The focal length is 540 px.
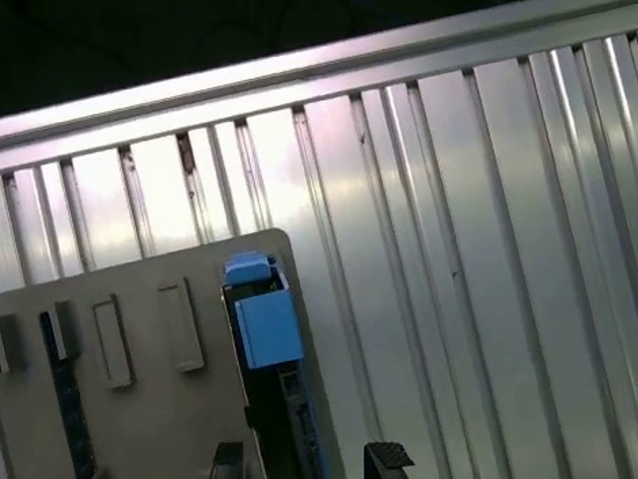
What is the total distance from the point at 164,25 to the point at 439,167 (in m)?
1.001

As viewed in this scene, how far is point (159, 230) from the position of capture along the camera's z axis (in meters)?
0.351

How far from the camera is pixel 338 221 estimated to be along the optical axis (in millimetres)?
366

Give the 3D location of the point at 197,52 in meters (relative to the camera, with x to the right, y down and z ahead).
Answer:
(-0.268, -0.412, 1.181)

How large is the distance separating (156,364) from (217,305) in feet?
0.178

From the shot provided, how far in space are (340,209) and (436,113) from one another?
94 mm

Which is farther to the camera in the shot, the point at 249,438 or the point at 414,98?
the point at 414,98

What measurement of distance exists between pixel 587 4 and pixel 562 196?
0.437 feet

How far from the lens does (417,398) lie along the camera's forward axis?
363 mm

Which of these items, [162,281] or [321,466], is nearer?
[321,466]

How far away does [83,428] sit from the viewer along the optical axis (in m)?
0.324

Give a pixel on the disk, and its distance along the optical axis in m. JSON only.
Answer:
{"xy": [269, 329], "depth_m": 0.197}

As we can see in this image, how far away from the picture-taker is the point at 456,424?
36.5 cm

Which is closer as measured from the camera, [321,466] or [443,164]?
[321,466]

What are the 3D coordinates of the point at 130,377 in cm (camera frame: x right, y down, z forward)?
(-11.8, 8.7, 32.7)

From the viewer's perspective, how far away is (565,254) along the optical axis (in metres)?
0.382

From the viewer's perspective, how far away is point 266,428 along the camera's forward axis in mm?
199

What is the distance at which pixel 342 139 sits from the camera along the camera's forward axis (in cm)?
37.0
